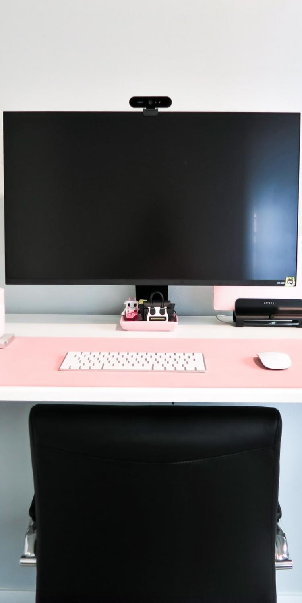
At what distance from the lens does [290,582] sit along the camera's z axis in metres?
1.61

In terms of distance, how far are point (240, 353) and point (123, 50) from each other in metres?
0.97

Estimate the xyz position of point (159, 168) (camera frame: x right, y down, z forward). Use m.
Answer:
(0.02, -0.35, 1.28)

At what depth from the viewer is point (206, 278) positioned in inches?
51.8

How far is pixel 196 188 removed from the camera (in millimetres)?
1289

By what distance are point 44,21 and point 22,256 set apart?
0.72m

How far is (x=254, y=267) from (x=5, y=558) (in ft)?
4.15

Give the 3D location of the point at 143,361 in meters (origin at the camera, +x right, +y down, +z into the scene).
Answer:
(-0.02, 0.13, 1.02)

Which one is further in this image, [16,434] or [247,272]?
[16,434]

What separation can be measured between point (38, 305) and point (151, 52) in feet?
2.77

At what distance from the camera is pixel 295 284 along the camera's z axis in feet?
4.35

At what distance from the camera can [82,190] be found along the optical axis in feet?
4.24

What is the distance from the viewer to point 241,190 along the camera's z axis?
1289 mm

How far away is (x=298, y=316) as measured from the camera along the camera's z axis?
4.48 ft

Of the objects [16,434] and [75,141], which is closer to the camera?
[75,141]

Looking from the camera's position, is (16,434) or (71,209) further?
(16,434)

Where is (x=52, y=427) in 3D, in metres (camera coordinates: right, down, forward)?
(-0.14, 0.18, 0.69)

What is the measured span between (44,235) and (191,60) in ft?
2.26

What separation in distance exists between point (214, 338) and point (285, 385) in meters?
0.34

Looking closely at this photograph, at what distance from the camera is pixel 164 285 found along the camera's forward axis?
4.43 ft

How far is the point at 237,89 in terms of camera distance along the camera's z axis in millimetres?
1445
